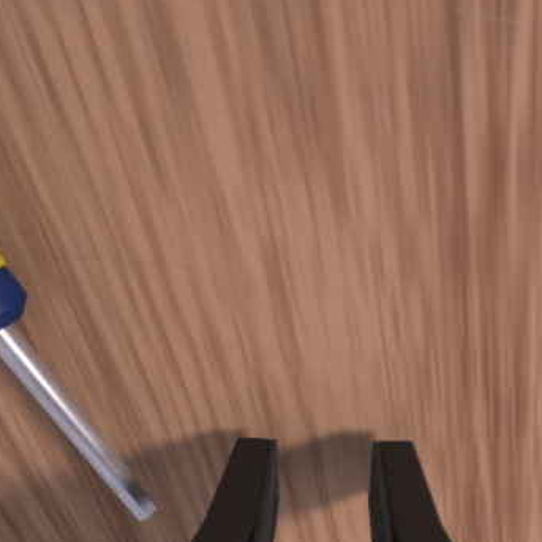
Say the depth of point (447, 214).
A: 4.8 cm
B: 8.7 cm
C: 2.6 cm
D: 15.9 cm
B
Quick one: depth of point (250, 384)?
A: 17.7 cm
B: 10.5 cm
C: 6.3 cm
B
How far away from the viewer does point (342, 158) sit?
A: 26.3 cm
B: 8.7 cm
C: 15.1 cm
B
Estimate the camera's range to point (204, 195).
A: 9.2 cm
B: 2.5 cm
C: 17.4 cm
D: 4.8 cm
A
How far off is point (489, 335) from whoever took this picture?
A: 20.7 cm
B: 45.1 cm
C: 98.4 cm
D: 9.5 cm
D
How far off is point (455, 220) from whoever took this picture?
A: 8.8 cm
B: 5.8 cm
A
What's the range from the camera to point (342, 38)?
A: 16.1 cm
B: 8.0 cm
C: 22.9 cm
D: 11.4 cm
B
